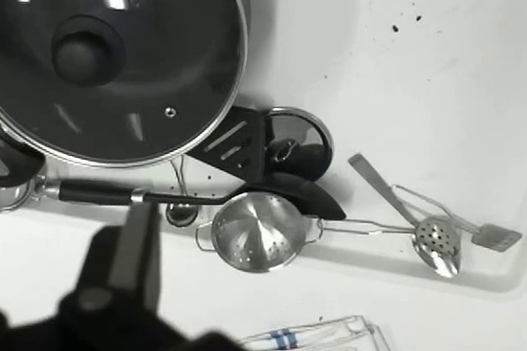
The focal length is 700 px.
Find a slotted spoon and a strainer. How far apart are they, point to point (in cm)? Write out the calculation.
Slotted spoon: at (436, 245), depth ≈ 70.7 cm
Strainer: at (260, 231), depth ≈ 69.7 cm
Difference across the image ≈ 17.8 cm
Depth difference = 70.7 − 69.7 = 1.0 cm
Straight-line distance = √(difference across the image² + depth difference²) = √(17.8² + 1.0²) = 17.8 cm
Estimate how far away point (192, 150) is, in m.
0.73
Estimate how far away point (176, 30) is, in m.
0.61
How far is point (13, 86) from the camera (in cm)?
65.1
